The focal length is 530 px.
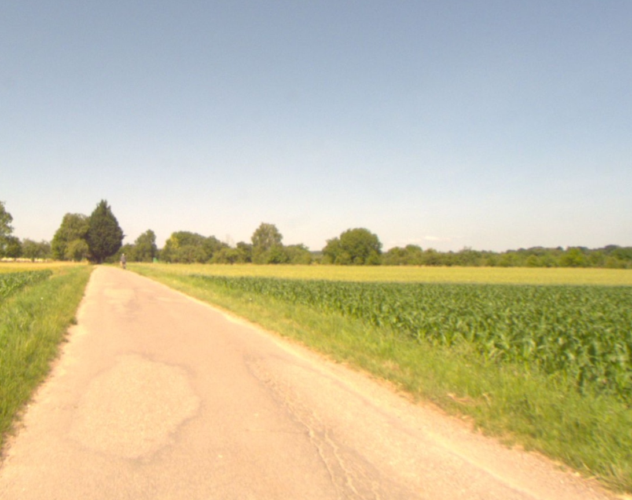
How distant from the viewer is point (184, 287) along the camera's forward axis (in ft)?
68.8

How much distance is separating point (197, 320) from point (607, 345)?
7.76 metres

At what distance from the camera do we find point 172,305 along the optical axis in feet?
47.3

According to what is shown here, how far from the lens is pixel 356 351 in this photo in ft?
26.6

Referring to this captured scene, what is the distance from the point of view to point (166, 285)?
76.4ft

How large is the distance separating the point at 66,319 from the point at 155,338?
2538mm

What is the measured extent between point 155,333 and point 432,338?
480cm

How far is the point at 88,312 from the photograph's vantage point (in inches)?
488

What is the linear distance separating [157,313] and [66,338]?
3.78 metres

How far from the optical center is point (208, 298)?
1655 cm

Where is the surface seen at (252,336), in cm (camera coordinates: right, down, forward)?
(-129, 168, 1029)

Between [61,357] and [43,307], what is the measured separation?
4.83 metres

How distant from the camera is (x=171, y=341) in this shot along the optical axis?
352 inches

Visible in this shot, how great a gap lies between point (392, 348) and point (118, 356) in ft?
12.7

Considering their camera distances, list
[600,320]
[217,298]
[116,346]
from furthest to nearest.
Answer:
[600,320], [217,298], [116,346]

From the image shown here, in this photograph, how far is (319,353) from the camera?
835 centimetres

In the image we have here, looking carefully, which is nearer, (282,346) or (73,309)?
(282,346)

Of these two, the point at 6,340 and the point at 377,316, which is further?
the point at 377,316

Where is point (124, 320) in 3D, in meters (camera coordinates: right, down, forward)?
(-4.29, 1.61, 11.23)

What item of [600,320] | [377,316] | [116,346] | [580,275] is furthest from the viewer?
[580,275]

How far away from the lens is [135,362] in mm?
7278

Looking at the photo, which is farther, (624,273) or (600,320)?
(624,273)

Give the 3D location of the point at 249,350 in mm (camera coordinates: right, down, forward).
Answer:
(-1148, 1667, 8803)
